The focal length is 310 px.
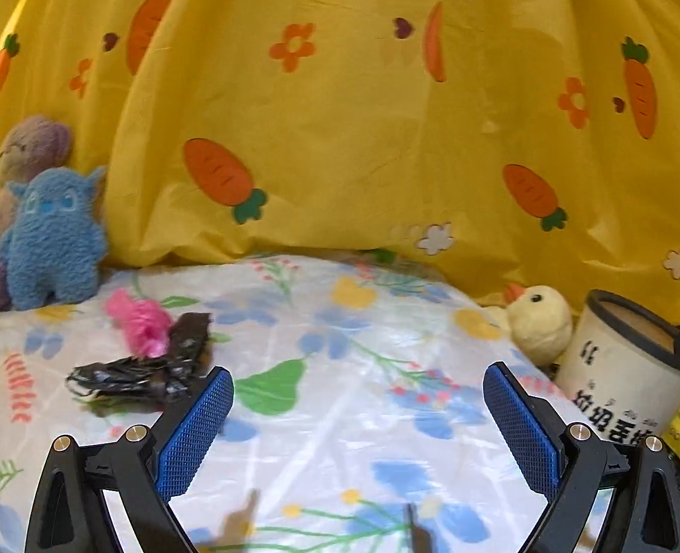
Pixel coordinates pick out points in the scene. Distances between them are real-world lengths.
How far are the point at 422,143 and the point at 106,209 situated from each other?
1.502ft

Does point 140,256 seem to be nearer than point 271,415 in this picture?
No

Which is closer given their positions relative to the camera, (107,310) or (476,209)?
(107,310)

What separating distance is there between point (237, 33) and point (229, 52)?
3.5 centimetres

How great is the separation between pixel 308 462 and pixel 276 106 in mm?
437

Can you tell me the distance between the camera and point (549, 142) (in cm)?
41.0

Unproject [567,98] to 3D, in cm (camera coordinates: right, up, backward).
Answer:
(35.5, 28.8, -33.0)

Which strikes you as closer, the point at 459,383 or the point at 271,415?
the point at 271,415

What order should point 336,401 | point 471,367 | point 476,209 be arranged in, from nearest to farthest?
point 336,401 → point 471,367 → point 476,209

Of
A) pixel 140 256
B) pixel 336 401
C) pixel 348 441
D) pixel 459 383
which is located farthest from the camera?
pixel 140 256

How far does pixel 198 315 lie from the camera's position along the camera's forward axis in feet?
0.970

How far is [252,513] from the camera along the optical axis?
15.3 cm

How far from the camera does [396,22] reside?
29.2 cm

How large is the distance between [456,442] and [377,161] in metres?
0.346

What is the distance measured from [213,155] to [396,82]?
0.938ft

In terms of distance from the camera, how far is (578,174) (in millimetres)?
391

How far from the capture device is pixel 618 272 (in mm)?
377

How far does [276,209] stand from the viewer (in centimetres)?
46.3

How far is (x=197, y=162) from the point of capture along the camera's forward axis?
41.5 cm

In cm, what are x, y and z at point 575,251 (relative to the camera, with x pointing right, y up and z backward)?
(44.9, 5.1, -46.7)

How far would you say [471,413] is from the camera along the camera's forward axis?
264mm

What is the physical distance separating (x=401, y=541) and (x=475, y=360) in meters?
0.248

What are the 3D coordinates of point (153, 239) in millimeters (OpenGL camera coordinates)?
(-266, 53, -379)
